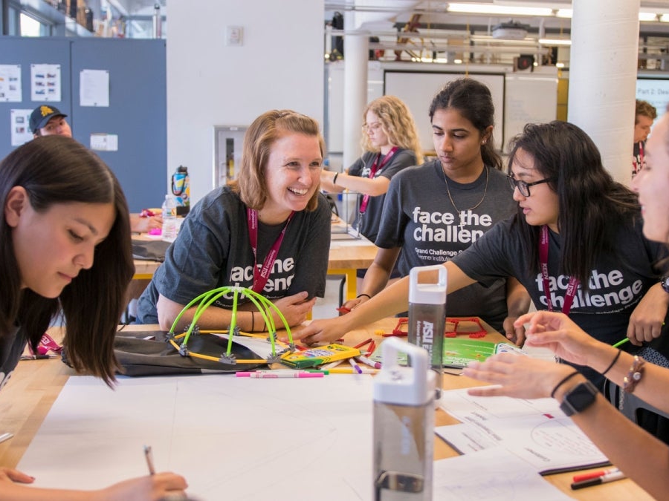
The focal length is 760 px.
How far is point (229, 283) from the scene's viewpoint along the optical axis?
2374mm

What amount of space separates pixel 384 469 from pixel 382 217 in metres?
1.99

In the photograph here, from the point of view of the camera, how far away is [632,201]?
85.1 inches

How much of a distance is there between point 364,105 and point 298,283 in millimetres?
7417

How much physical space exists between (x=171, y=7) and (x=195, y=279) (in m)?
4.51

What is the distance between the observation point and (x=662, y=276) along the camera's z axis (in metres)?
2.11

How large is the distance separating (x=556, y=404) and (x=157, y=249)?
2669 millimetres

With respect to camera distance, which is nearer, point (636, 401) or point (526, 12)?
point (636, 401)

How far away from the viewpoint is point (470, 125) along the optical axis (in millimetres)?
2843

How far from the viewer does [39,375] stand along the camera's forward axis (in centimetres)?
190

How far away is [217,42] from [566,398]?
5.63 metres

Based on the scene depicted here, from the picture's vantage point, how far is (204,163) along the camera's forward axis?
643 cm

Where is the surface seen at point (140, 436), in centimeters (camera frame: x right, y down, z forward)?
(-38, 36, 149)

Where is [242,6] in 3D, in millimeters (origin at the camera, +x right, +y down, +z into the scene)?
(-751, -2005, 6239)

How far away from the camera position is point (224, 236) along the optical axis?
2320mm

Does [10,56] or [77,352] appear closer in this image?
[77,352]

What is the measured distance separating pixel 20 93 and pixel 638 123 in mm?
5210

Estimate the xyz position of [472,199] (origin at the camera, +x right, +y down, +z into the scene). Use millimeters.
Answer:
(523, -194, 2845)

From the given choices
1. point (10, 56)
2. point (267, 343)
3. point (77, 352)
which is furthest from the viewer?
point (10, 56)

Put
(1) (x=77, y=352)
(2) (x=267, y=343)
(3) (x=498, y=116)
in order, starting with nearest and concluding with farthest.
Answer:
(1) (x=77, y=352), (2) (x=267, y=343), (3) (x=498, y=116)

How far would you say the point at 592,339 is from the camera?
157cm

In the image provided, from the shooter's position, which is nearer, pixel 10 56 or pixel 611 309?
pixel 611 309

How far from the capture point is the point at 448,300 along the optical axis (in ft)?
9.09
